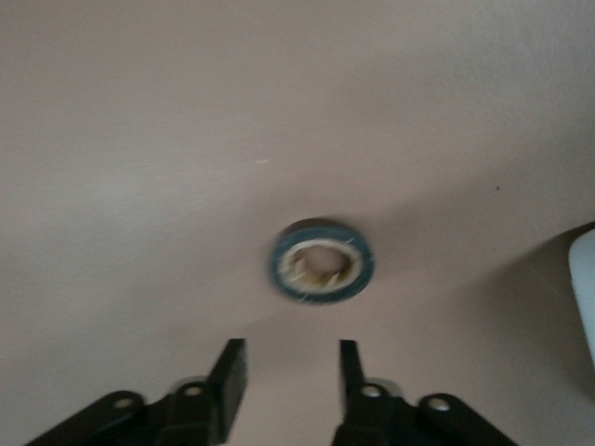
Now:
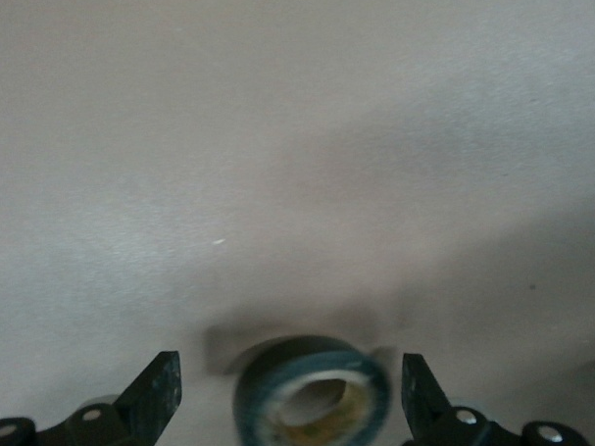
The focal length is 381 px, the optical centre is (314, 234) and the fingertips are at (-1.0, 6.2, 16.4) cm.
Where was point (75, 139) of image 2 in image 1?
[147, 89]
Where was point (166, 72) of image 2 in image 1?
[215, 30]
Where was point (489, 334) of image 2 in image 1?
[464, 223]
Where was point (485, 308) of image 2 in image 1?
[462, 204]
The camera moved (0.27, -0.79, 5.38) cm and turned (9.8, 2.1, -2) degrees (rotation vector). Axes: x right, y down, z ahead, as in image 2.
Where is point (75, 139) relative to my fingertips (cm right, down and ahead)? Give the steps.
In image 1: (147, 89)
Lens distortion: small
With the camera's turn undone = (147, 89) rotated by (-9.8, -2.1, 2) degrees = (143, 152)
Parallax in x = 143 - 75 = 68 px
Pixels from centre = 143 - 314 = -171 px
Depth = (focal length * move right - pixels from centre * move ahead) / parallax = (381 * 0.27 - (-171) * 5.38) / 68 = (102.87 - (-919.98)) / 68 = 1022.85 / 68 = 15.0 cm
Right of the camera = (x - centre x) * depth / focal length = (75 - 314) * 15.0 / 381 = -9.4 cm
Down from the camera = (y - centre y) * depth / focal length = (139 - 234) * 15.0 / 381 = -3.7 cm
Offset = (right, down, depth) - fingertips = (-9.4, -3.7, 15.0) - (-1.0, 6.2, 16.4) = (-8.4, -9.9, -1.4) cm
Is that point where the fingertips would close? no
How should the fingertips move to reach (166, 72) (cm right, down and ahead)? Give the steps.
In image 1: (215, 30)
Lens distortion: small
With the camera's turn undone = (215, 30) rotated by (-9.8, -2.1, 2) degrees = (213, 103)
Parallax in x = 213 - 166 = 47 px
Pixels from centre = 213 - 314 = -101 px
Depth = (focal length * move right - pixels from centre * move ahead) / parallax = (381 * 0.27 - (-101) * 5.38) / 47 = (102.87 - (-543.38)) / 47 = 646.25 / 47 = 13.8 cm
Right of the camera = (x - centre x) * depth / focal length = (166 - 314) * 13.8 / 381 = -5.4 cm
Down from the camera = (y - centre y) * depth / focal length = (72 - 234) * 13.8 / 381 = -5.9 cm
Offset = (right, down, depth) - fingertips = (-5.4, -5.9, 13.8) - (-1.0, 6.2, 16.4) = (-4.4, -12.1, -2.6) cm
Is that point where the fingertips would close? no
